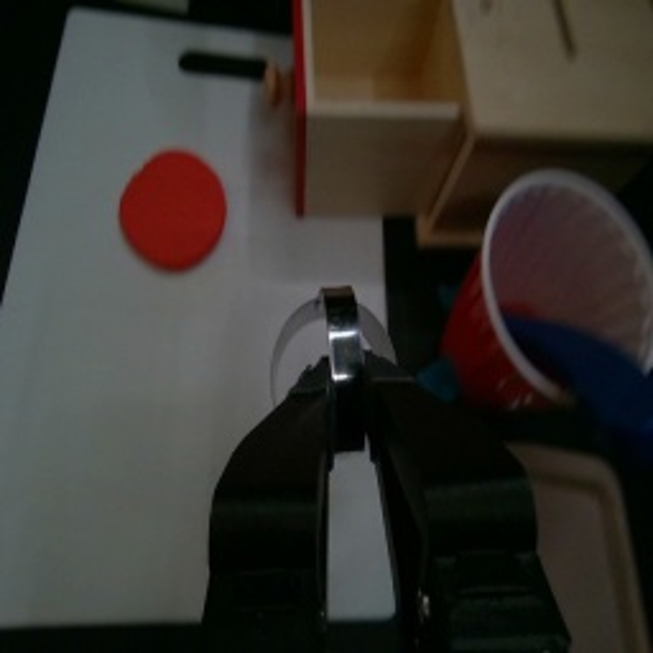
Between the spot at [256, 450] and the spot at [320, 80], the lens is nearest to the spot at [256, 450].
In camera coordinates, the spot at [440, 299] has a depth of 32 cm.
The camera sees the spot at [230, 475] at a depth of 8 cm.
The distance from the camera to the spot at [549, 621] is 6 cm.
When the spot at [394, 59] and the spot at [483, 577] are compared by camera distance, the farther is the spot at [394, 59].
